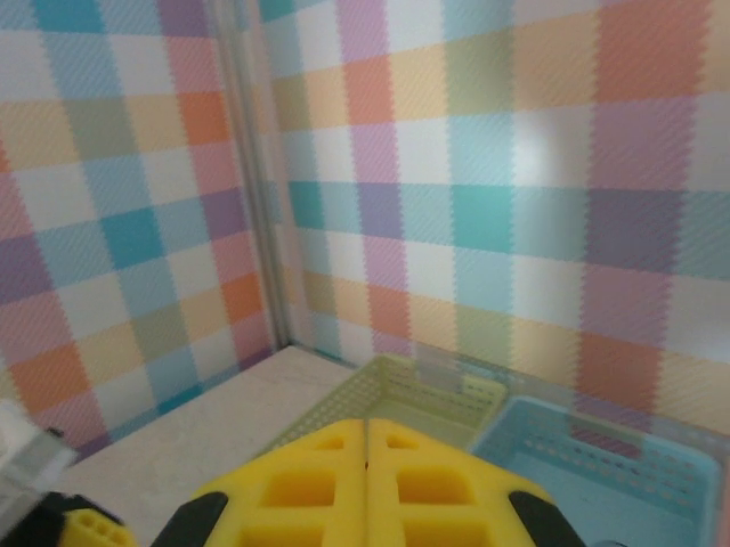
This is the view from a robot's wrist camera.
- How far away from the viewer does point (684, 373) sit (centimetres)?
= 48.2
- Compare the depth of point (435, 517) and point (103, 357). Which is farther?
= point (103, 357)
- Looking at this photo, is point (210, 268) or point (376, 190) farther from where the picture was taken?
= point (210, 268)
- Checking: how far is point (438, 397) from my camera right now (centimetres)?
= 65.7
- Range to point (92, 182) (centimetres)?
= 67.7
